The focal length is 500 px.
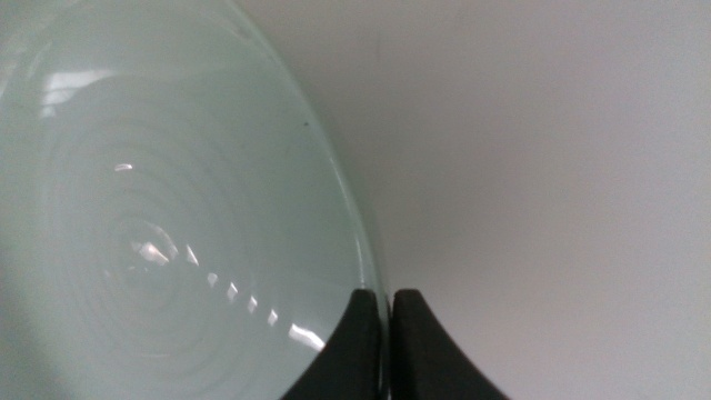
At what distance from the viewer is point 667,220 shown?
7.16 inches

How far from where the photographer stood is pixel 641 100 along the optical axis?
0.580 feet

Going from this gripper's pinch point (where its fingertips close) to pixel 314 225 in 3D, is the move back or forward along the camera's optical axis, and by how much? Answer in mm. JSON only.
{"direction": "forward", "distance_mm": 35}

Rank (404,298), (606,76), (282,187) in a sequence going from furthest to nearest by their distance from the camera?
(606,76), (282,187), (404,298)

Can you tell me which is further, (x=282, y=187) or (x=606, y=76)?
(x=606, y=76)

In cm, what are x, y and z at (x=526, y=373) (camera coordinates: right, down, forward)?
(6.9, 6.7, 19.7)

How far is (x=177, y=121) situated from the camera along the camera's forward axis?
0.530 ft

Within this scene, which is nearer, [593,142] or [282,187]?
[282,187]

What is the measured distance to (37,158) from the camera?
17.9 centimetres

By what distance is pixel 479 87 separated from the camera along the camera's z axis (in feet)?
0.60

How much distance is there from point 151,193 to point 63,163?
3.7cm

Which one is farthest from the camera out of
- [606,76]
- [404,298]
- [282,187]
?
[606,76]

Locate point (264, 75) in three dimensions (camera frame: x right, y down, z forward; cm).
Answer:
(-2.5, -3.8, 15.2)

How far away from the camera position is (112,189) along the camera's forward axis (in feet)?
0.57

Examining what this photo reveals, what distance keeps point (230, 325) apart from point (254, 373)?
0.02 meters

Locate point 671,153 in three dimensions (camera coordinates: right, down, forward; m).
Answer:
(0.114, -0.017, 0.178)

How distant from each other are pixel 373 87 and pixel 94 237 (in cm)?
11.4

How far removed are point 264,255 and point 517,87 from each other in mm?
107

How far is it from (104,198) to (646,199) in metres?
0.19

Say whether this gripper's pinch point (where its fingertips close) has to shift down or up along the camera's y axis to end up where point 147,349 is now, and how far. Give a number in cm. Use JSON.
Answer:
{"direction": "down", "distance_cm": 2.1}

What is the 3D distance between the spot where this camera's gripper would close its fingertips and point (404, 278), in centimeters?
8.0

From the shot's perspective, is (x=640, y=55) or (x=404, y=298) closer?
(x=404, y=298)

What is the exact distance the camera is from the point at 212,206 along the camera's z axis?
0.16 m

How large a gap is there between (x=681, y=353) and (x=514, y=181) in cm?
9.0

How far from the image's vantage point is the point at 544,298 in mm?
192

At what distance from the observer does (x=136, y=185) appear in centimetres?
17.0

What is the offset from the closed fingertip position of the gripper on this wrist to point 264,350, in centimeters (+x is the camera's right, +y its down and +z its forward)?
(-3.4, 1.6, 4.3)
